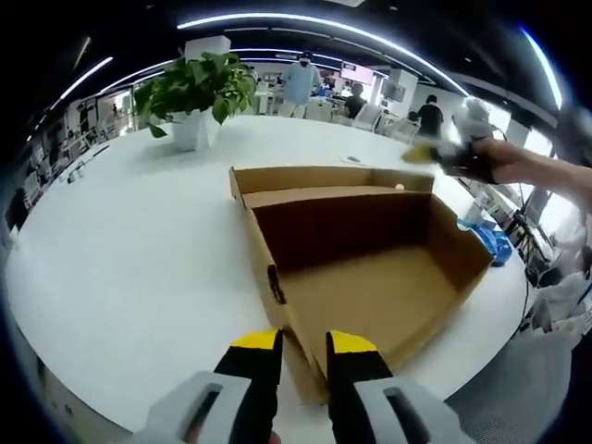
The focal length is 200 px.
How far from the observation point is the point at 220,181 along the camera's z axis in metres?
0.347

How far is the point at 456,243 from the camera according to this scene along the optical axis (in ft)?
0.751

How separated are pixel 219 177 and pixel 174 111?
9.50 inches

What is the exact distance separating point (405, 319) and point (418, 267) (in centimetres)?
9.5

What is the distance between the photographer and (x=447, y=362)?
6.36 inches

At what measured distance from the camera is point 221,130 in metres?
0.607

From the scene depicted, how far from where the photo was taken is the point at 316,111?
98.21 inches

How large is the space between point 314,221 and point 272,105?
3.037 meters

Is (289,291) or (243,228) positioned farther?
(243,228)

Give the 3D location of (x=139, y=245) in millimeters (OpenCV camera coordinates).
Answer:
(-243, 6, 209)

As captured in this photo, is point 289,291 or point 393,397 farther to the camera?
point 289,291

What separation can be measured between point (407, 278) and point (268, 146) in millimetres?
496

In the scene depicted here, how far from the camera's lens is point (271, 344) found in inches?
3.40

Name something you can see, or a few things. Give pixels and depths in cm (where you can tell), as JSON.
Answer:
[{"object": "brown cardboard shoe box", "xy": [370, 287], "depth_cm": 21.6}, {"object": "round white table", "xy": [120, 259]}, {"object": "potted green plant", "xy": [196, 97], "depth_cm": 31.0}]

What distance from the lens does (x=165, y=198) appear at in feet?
0.947

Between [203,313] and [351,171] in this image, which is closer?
[203,313]

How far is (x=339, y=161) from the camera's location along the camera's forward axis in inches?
20.21

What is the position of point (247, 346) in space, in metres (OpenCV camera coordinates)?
(-0.029, 0.052, 0.083)
